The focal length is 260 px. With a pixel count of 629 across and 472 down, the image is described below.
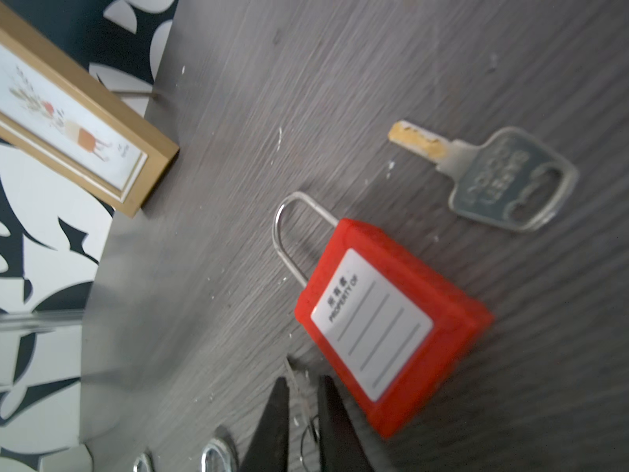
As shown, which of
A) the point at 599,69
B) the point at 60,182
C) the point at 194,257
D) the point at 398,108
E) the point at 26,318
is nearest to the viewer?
the point at 599,69

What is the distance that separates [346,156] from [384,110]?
0.84 inches

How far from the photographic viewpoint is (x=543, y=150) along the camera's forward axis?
0.07 meters

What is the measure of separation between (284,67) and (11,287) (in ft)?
2.67

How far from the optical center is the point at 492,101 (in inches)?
3.04

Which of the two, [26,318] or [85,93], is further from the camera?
[26,318]

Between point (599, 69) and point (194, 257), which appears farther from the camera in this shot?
point (194, 257)

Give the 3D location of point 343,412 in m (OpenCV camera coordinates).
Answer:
(0.008, 0.046, 0.074)

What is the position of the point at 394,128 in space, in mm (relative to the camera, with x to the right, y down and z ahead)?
(28, -36, 95)

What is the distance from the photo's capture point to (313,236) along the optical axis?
12.0 cm

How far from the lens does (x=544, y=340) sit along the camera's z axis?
0.06 meters

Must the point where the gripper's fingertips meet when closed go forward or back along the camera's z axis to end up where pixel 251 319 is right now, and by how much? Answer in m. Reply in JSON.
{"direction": "forward", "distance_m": 0.054}

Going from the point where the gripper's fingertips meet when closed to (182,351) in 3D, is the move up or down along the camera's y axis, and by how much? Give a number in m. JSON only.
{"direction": "down", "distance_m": 0.035}

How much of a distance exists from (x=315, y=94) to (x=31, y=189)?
1.933ft

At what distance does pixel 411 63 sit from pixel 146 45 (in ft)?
1.42

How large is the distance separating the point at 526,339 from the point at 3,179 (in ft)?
2.21

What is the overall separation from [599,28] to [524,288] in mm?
59

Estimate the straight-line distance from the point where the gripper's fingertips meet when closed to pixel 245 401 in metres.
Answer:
0.07

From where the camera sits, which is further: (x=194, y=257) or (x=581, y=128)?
(x=194, y=257)

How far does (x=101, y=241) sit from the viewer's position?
0.58 m

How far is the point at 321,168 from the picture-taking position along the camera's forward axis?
0.12 m

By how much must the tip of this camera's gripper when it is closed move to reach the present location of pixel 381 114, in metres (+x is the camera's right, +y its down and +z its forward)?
(0.030, -0.095, 0.009)

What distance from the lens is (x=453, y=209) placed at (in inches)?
3.15

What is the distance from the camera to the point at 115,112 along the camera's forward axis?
8.85 inches

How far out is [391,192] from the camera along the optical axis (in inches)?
3.77

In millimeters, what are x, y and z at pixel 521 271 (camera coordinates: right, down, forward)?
(52, 8, 68)

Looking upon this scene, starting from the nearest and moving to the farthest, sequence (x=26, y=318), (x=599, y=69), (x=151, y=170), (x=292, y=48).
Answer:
(x=599, y=69) → (x=292, y=48) → (x=151, y=170) → (x=26, y=318)
